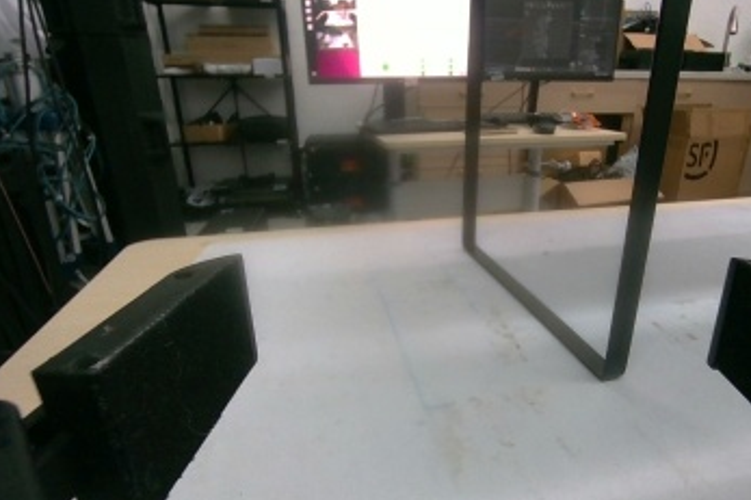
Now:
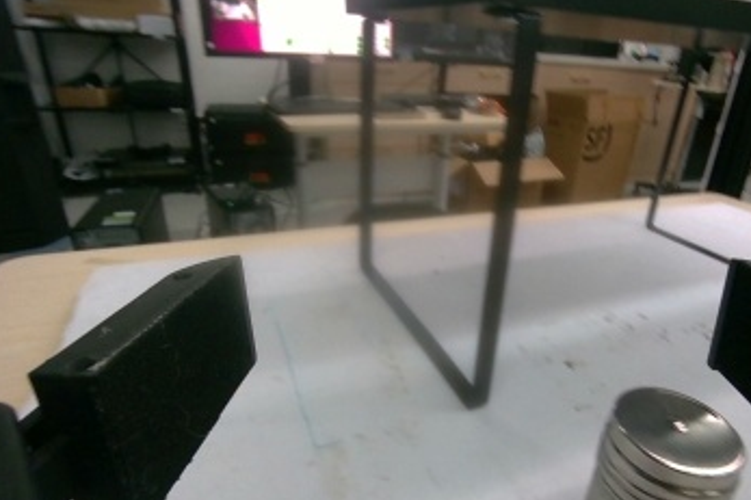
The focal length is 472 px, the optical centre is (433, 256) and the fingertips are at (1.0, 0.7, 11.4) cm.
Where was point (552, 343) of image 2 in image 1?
[693, 320]
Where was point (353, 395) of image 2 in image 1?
[464, 360]
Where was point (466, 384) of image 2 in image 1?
[595, 355]
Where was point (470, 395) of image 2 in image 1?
[601, 366]
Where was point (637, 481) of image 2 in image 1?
out of view
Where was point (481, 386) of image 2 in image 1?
[617, 357]
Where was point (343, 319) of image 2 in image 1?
[447, 291]
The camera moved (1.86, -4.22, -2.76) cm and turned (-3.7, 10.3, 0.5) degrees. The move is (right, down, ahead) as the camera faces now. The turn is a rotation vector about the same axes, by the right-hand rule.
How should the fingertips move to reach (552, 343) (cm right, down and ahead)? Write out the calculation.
In image 1: (693, 320)
Lens distortion: small
Without the rotation = (693, 320) rotated by (3.7, -10.3, -0.5) degrees = (591, 284)
Shift in y = 284 - 343 = -59 px
Pixels from centre = 284 - 256 = 28 px
Depth = (focal length * move down - pixels from centre * move ahead) / shift = (472 * (-4.22) - 28 * (-2.76)) / (-59) = (-1991.84 - (-77.28)) / (-59) = -1914.56 / (-59) = 32.5 cm
Right of the camera = (x - centre x) * depth / focal length = (552 - 433) * 32.5 / 472 = 8.2 cm
Down from the camera = (y - centre y) * depth / focal length = (343 - 256) * 32.5 / 472 = 6.0 cm
From the fingertips = (right, down, depth) - fingertips = (8.2, 6.0, 32.5) - (1.0, 0.7, 11.4) = (7.2, 5.3, 21.1) cm
Is that point where the fingertips would close? no
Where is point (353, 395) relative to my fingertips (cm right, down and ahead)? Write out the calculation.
In image 1: (464, 360)
Lens distortion: small
Without the rotation = (464, 360) rotated by (3.7, -10.3, -0.5) degrees = (380, 329)
Shift in y = 329 - 395 = -66 px
Pixels from centre = 329 - 256 = 73 px
Depth = (focal length * move down - pixels from centre * move ahead) / shift = (472 * (-4.22) - 73 * (-2.76)) / (-66) = (-1991.84 - (-201.48)) / (-66) = -1790.36 / (-66) = 27.1 cm
Right of the camera = (x - centre x) * depth / focal length = (353 - 433) * 27.1 / 472 = -4.6 cm
Down from the camera = (y - centre y) * depth / focal length = (395 - 256) * 27.1 / 472 = 8.0 cm
From the fingertips = (right, down, depth) - fingertips = (-4.6, 8.0, 27.1) - (1.0, 0.7, 11.4) = (-5.6, 7.3, 15.7) cm
Is that point where the fingertips would close? no
